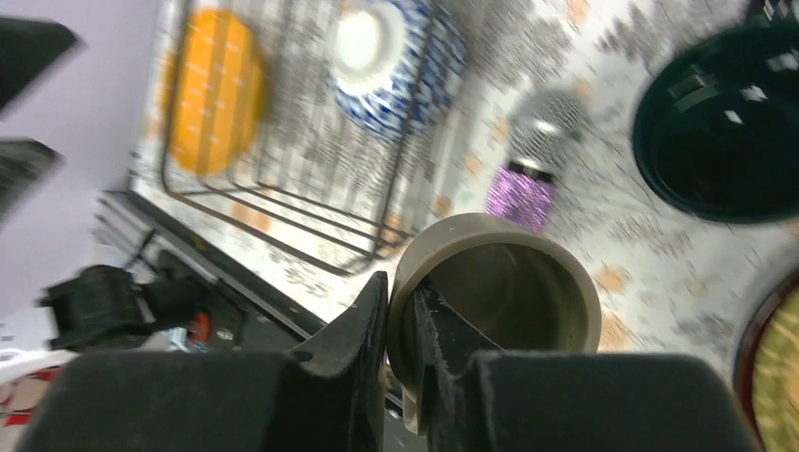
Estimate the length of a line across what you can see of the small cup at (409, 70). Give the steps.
Real span ≈ 9.9 cm
Endpoints: (331, 70), (463, 70)
Apparent span = 463 − 331 = 132 px
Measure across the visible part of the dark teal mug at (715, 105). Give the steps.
Real span ≈ 8.3 cm
Endpoints: (715, 35), (715, 220)
Apparent span = 220 − 35 = 185 px
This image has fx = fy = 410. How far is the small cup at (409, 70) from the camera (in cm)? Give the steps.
Depth = focal length × real span ÷ apparent span = 410 × 9.9 ÷ 132 = 30.8 cm
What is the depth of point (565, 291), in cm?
13.4
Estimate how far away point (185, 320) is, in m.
0.502
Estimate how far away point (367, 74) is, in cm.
28.7
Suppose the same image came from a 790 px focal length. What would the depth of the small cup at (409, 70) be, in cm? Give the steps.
Depth = focal length × real span ÷ apparent span = 790 × 9.9 ÷ 132 = 59.2 cm
